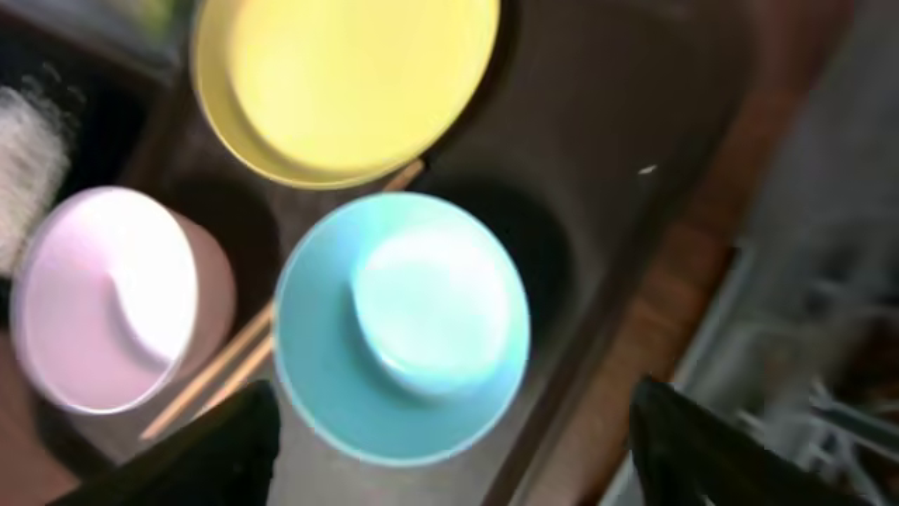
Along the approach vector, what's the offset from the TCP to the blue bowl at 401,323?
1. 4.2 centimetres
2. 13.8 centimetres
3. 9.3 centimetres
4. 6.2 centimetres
2
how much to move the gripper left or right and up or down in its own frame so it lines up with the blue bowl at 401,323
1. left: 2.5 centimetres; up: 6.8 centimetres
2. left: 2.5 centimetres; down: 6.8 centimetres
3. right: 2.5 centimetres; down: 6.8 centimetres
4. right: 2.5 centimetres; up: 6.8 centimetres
2
